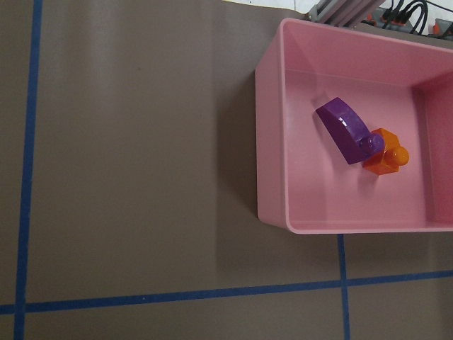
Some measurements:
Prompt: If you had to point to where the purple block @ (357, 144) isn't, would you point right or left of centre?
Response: left

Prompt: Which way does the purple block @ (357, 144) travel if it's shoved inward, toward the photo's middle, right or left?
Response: left

